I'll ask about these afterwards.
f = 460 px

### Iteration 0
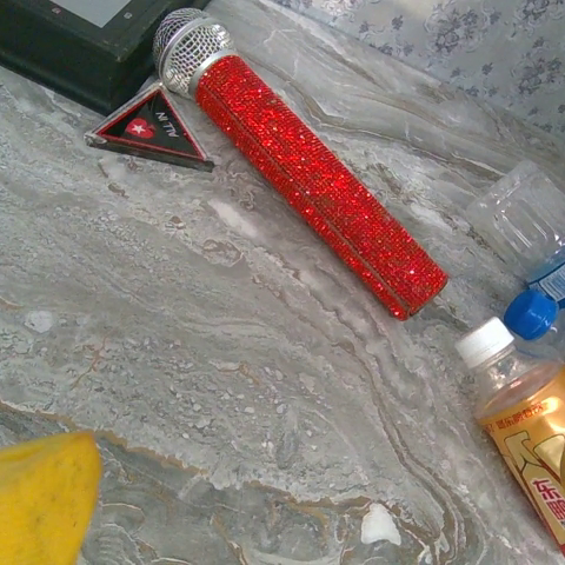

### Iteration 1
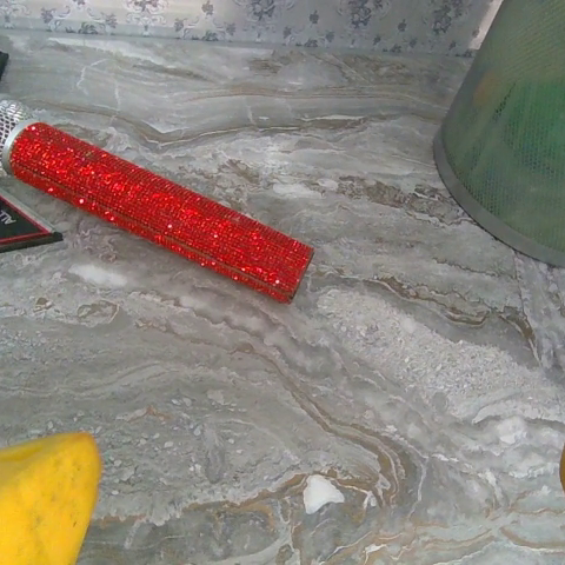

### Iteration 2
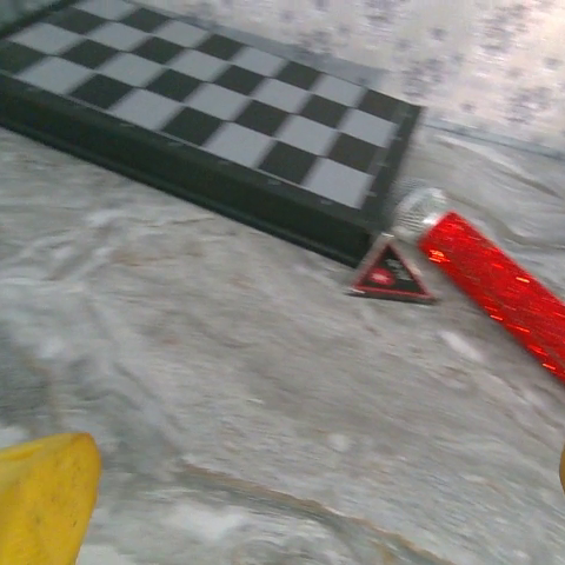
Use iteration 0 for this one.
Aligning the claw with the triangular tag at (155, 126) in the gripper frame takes 100 mm to the left and 39 mm up.
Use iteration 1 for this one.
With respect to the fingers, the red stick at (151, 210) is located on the left.
